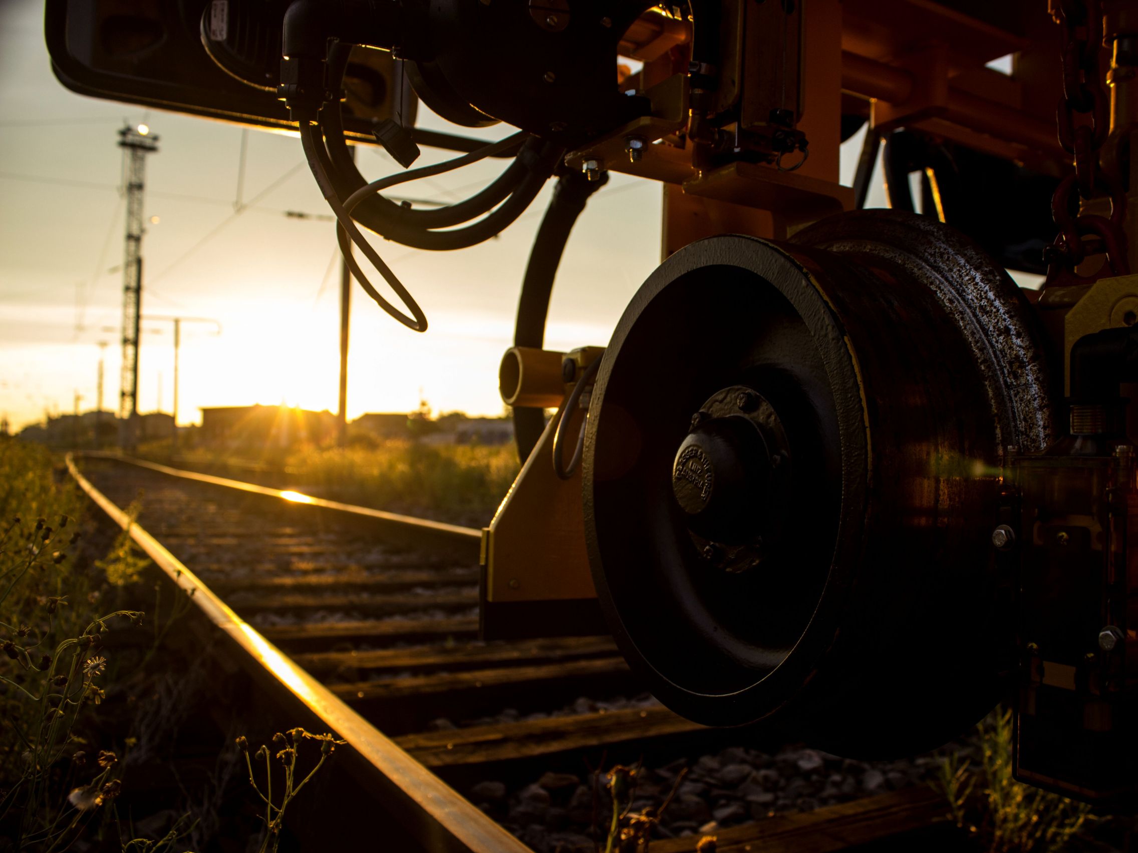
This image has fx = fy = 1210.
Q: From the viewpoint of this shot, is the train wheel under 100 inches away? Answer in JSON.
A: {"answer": true}
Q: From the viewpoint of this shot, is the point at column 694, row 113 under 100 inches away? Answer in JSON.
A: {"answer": true}
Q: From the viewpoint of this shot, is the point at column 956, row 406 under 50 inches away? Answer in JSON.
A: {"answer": true}
